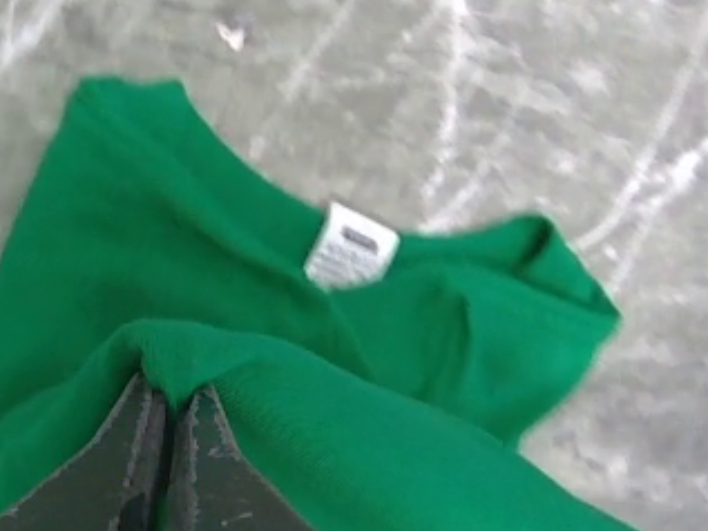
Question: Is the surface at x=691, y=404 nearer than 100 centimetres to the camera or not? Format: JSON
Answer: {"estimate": true}

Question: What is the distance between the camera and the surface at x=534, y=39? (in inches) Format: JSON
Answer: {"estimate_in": 13.4}

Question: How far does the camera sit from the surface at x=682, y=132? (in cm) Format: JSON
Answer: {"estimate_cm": 40.5}

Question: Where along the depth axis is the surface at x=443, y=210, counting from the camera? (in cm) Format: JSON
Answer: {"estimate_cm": 33.1}

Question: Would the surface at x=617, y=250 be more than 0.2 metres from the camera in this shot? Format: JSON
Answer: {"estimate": true}

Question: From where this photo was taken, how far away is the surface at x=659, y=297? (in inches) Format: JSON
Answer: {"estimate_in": 16.5}

